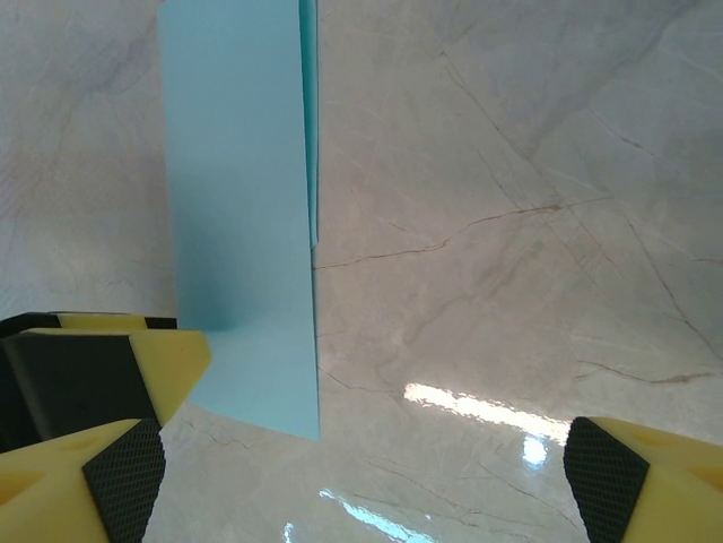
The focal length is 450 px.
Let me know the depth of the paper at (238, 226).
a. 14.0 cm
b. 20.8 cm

b

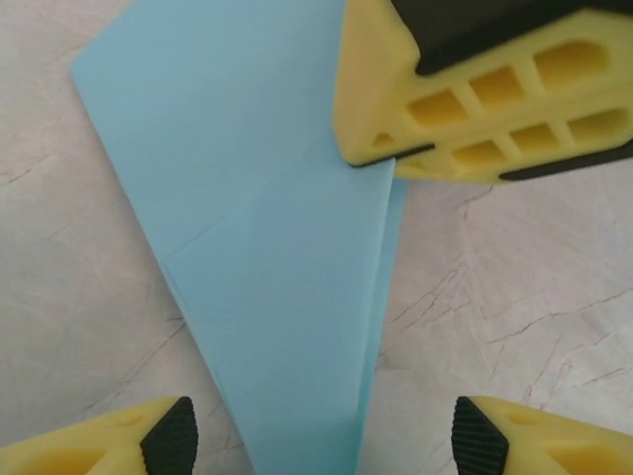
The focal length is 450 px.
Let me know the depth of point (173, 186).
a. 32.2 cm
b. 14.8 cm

b

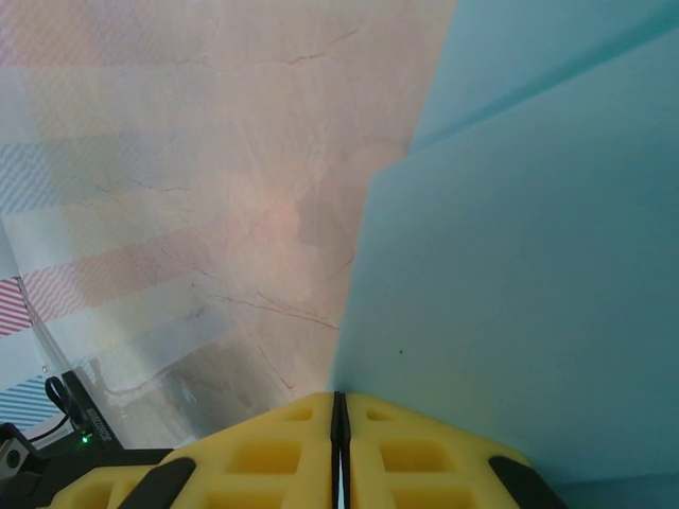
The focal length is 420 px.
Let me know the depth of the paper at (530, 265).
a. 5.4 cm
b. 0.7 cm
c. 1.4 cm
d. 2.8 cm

a

